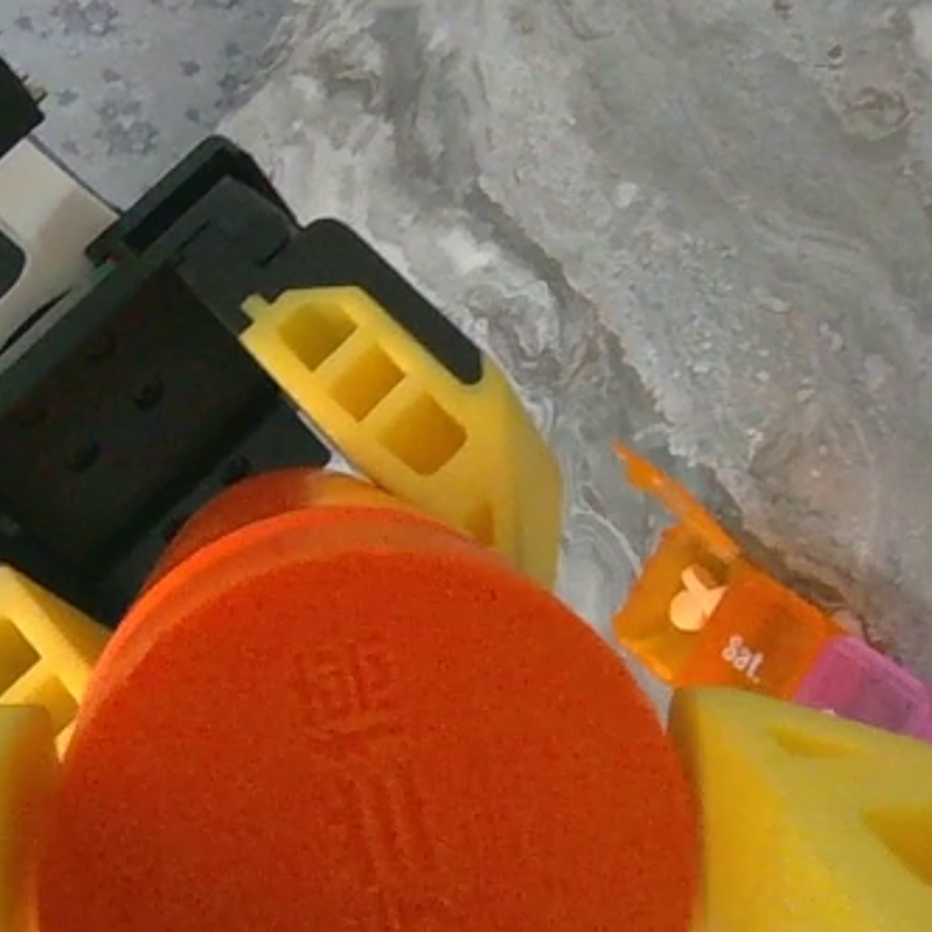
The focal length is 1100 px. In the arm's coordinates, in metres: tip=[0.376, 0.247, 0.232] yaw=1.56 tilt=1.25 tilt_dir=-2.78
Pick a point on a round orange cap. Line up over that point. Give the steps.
Round orange cap: at (374, 781)
Where the gripper would land: (361, 747)
Error right in the image: about 0.011 m
Error up in the image: about -0.007 m
Image right, in the arm's axes = (cos(yaw), sin(yaw)) = (cos(1.56), sin(1.56)) = (0.011, 1.000)
Image up, in the arm's axes = (-sin(yaw), cos(yaw)) = (-1.000, 0.011)
Move = error right * image right + error up * image up = 0.011 * (0.011, 1.000) + (-0.007) * (-1.000, 0.011) = (0.007, 0.011) m
New position = tip + move = (0.376, 0.247) + (0.007, 0.011) = (0.383, 0.258) m
Length of the move = sqrt(0.007^2 + 0.011^2) = 0.013 m
Lined up before moving (within 0.02 m)? 0.013 < 0.02, so yes
